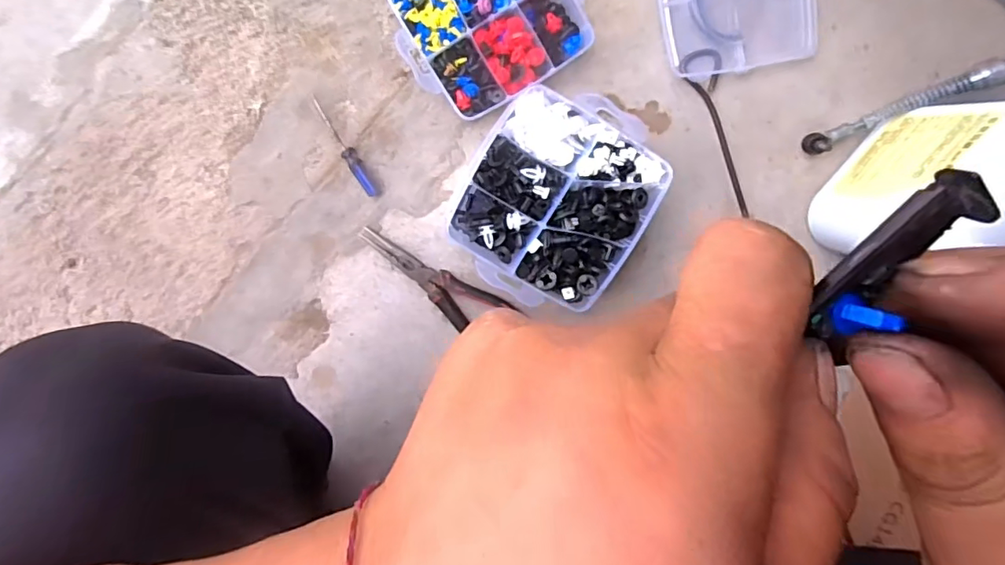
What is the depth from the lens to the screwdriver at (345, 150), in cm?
54.6
